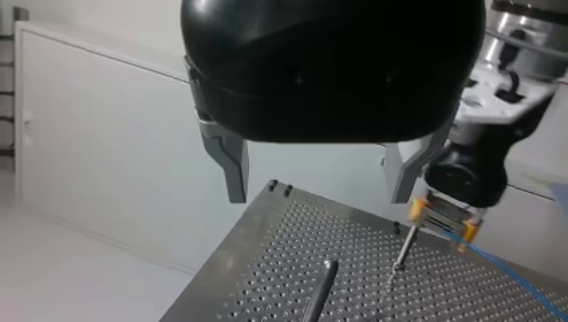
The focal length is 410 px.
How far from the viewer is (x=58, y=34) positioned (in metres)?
1.319

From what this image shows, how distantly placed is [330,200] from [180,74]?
29.00 inches

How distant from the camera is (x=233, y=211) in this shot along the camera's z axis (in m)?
1.369

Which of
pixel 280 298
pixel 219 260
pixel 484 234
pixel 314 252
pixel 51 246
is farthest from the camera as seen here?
pixel 51 246

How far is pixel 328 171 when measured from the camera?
4.079ft

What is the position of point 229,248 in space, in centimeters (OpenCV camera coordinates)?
(-7.8, 10.0, 54.2)

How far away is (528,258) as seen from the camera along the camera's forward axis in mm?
1184

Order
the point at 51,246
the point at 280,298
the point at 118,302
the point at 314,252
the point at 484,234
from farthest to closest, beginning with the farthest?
the point at 51,246 → the point at 118,302 → the point at 484,234 → the point at 314,252 → the point at 280,298

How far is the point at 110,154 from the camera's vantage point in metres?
1.399

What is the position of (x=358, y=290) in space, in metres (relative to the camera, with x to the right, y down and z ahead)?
(0.092, 0.153, 0.537)

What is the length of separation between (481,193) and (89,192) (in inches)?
56.00

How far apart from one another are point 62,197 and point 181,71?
0.679 meters

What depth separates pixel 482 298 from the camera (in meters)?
0.608

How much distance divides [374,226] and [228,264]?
0.320 m

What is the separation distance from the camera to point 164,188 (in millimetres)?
1400

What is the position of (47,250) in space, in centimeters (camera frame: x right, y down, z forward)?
(-82.6, 26.2, 140.0)

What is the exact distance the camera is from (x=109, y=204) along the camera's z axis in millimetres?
1472

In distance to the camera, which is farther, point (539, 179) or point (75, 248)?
point (75, 248)

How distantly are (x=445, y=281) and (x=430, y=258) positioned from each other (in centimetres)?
6.0

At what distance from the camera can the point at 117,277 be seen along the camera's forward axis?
1.379 meters

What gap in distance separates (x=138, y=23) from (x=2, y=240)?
89.2 centimetres

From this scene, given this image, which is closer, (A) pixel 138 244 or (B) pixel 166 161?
(B) pixel 166 161

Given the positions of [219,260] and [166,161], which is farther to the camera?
[166,161]
